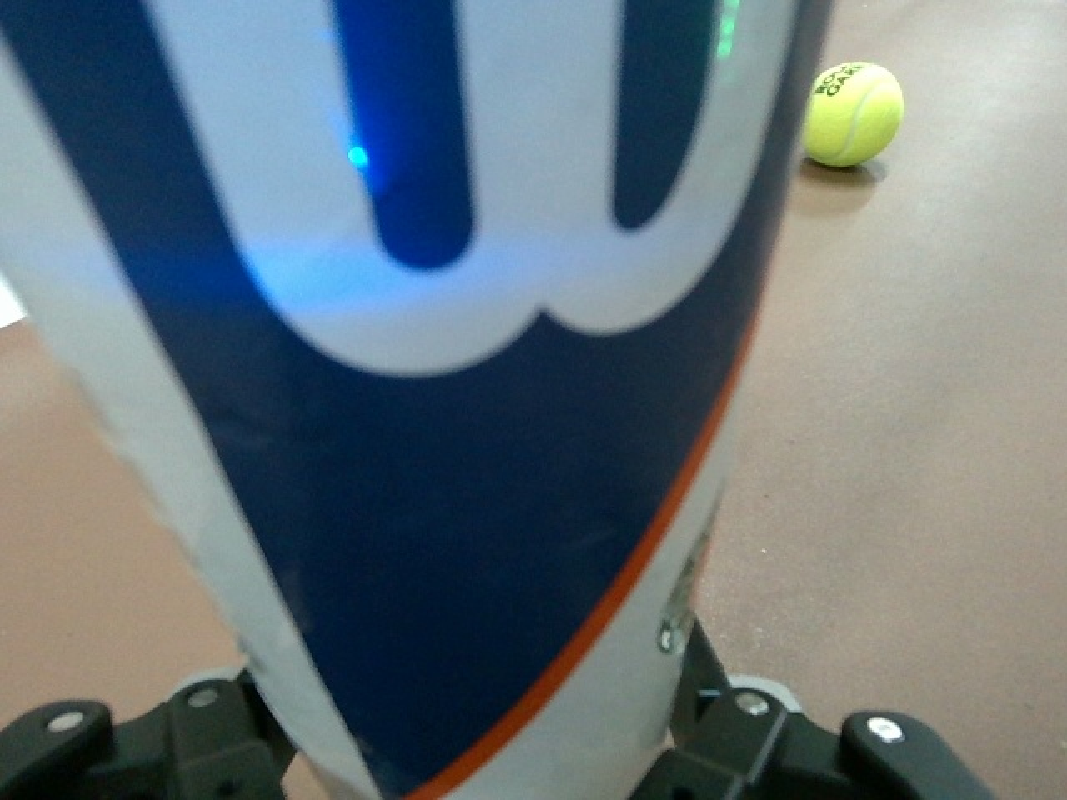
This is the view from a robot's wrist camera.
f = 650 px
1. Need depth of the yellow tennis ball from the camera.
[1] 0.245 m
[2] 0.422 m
2
